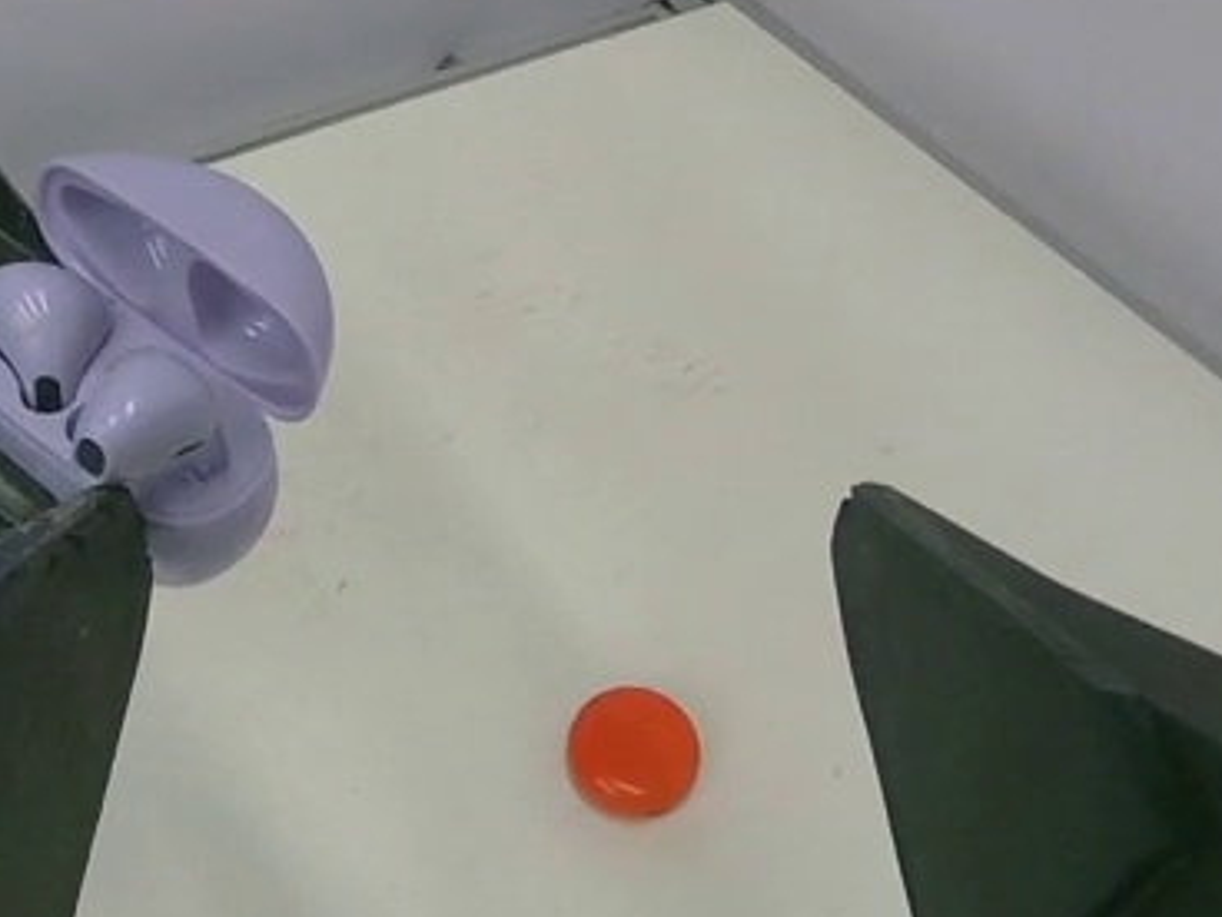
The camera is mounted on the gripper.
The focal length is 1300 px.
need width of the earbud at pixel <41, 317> about 1.3 centimeters
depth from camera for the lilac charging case about 15.7 centimeters
